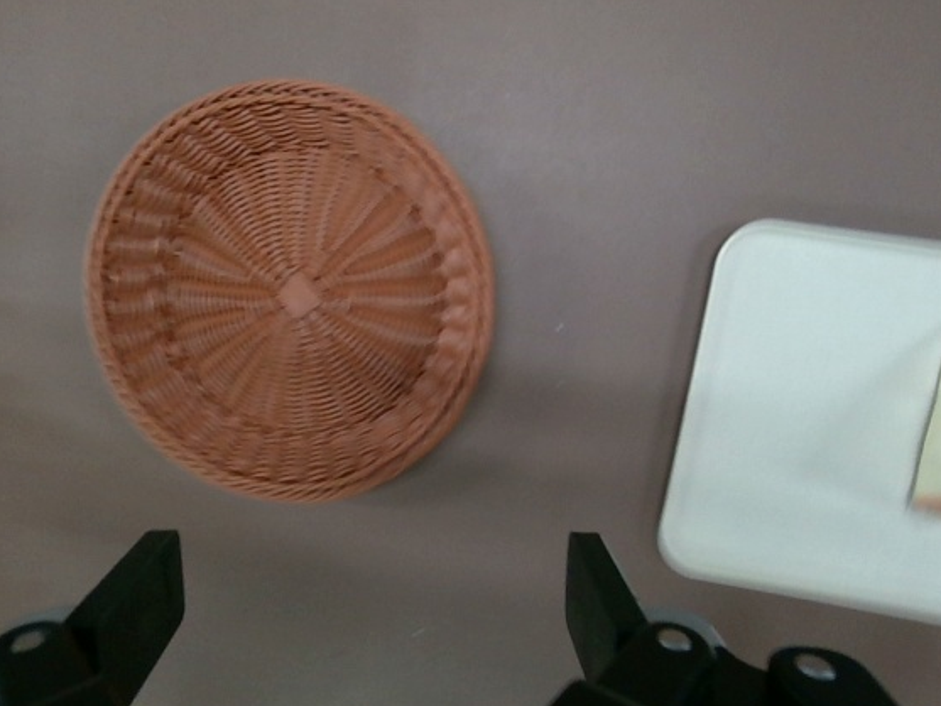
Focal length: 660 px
Q1. need to line up on the basket @ [291, 262], how much each way
Give it in m. Just the number. Positive means right and up.
A1. (-0.089, 0.048)

Q2. Project the fingertip-to-basket @ [291, 262] vector onto the approach axis: how long is it? Give it in m. Just the number.
A2. 0.340

